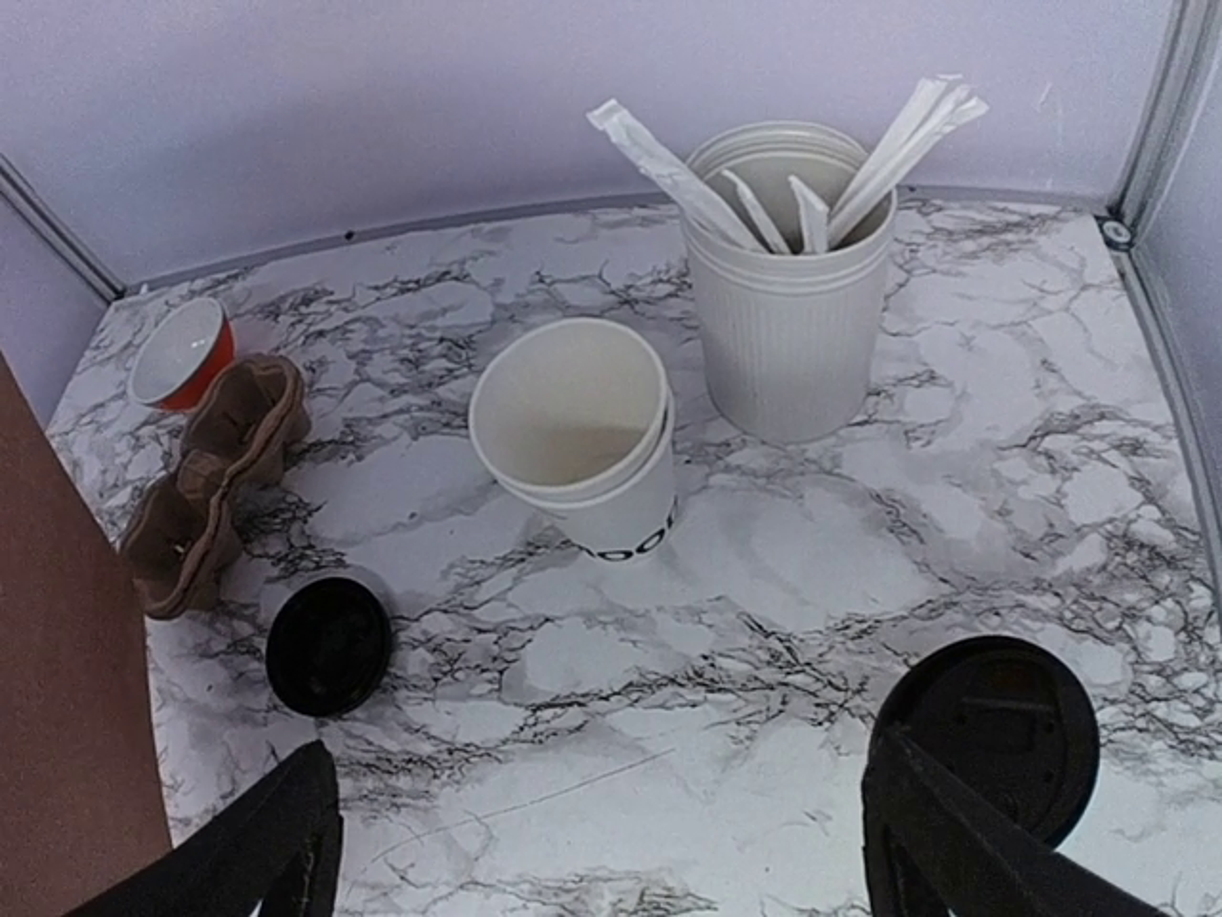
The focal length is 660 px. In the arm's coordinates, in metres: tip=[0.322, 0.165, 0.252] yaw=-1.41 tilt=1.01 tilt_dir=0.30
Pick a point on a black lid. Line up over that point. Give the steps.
Black lid: at (329, 640)
Spot straight below the gripper: (706, 800)
Error right in the image ≈ -0.231 m
Error up in the image ≈ 0.096 m
Image right, in the arm's axes = (cos(yaw), sin(yaw)) = (cos(-1.41), sin(-1.41)) = (0.160, -0.987)
Image up, in the arm's axes = (-sin(yaw), cos(yaw)) = (0.987, 0.160)
Move = error right * image right + error up * image up = -0.231 * (0.160, -0.987) + 0.096 * (0.987, 0.160) = (0.058, 0.243) m
New position = tip + move = (0.322, 0.165) + (0.058, 0.243) = (0.380, 0.408) m
Distance to move = sqrt(0.058^2 + 0.243^2) = 0.250 m
Lined up to begin with (within 0.02 m)? 0.250 >= 0.02, so no
